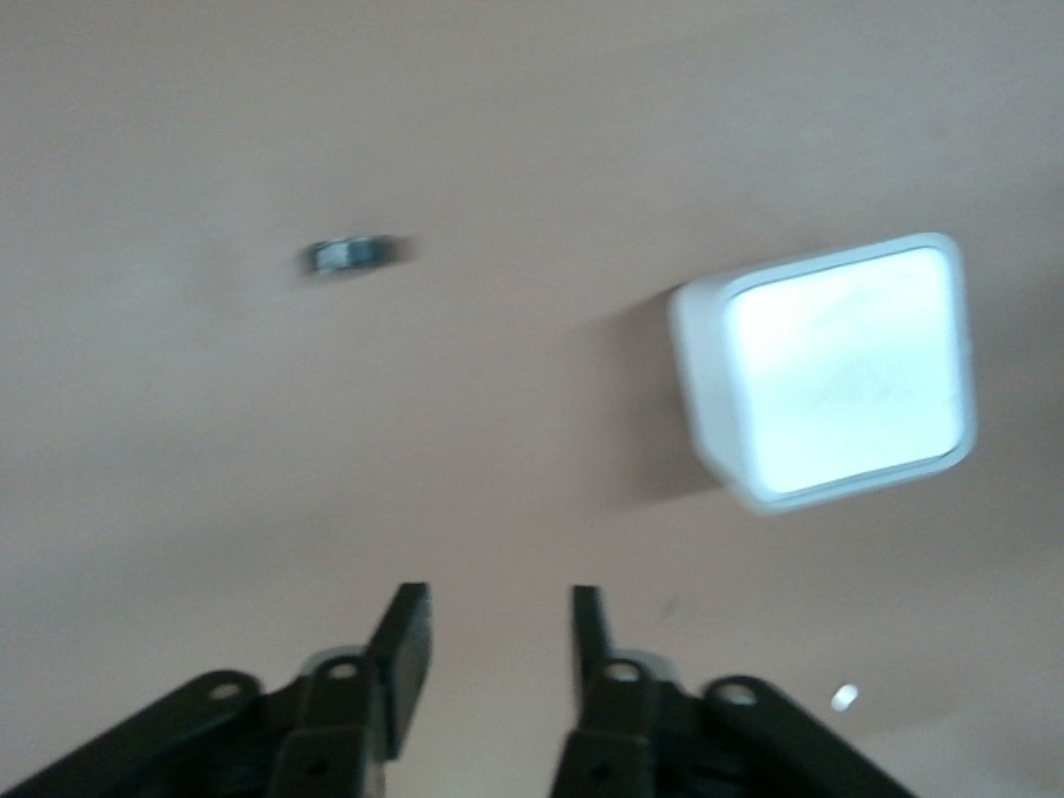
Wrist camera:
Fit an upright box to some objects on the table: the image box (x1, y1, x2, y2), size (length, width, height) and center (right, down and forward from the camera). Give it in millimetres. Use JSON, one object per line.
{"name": "white square box", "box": [670, 233, 976, 512], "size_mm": [236, 147, 125], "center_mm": [230, -35, 445]}

